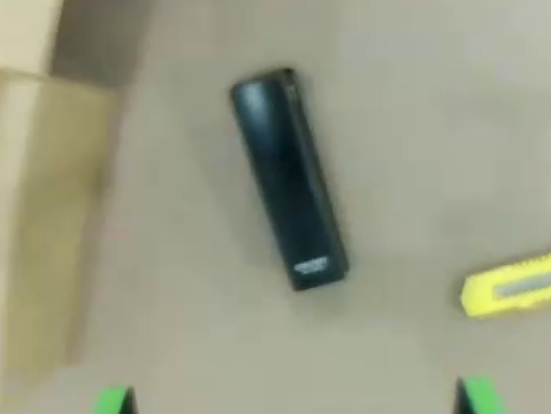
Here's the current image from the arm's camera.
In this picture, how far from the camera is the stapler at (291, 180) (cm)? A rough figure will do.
Somewhere near 28cm.
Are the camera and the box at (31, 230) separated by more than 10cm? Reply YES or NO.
YES
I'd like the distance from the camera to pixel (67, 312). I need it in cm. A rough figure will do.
Roughly 35cm from the viewpoint.
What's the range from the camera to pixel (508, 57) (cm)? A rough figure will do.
Somewhere near 30cm.
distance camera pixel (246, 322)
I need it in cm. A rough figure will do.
It's 34cm away.
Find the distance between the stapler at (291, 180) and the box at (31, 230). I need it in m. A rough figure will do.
Estimated: 0.14m.
